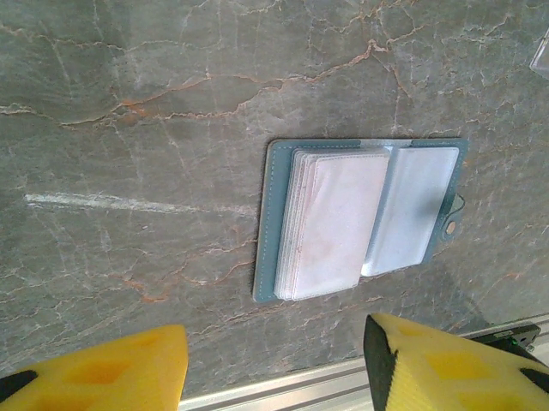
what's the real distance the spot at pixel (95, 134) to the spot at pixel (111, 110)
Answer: roughly 0.5 inches
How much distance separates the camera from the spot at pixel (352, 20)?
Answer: roughly 6.5 inches
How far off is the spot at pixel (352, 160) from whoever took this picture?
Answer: roughly 7.1 inches
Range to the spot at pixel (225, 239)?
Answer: roughly 7.4 inches
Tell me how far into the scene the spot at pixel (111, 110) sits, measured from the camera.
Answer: roughly 5.4 inches
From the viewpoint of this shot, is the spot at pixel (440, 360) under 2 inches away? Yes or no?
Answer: no
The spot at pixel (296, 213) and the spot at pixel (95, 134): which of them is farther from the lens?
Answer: the spot at pixel (296, 213)
